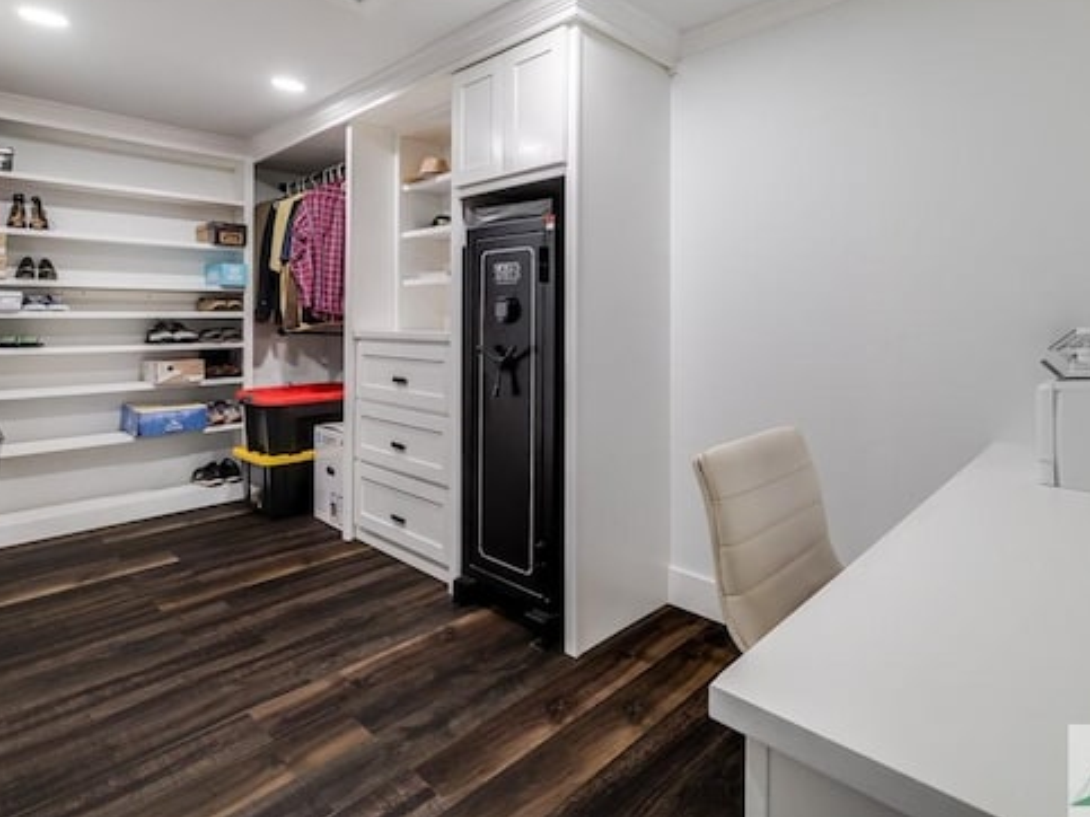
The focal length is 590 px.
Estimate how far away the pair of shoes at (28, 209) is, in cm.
335.9
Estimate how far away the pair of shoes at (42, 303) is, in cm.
338.3
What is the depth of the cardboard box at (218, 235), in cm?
398.8
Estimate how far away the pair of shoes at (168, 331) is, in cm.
386.1
